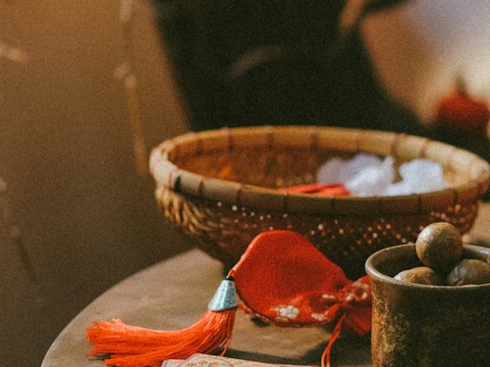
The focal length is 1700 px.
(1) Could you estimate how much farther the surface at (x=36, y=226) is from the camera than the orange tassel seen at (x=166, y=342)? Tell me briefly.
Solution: Around 43.1 centimeters, I think.
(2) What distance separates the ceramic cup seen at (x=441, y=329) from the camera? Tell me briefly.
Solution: About 89.6 centimeters from the camera.
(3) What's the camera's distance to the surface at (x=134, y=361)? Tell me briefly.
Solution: Around 95.6 centimeters.
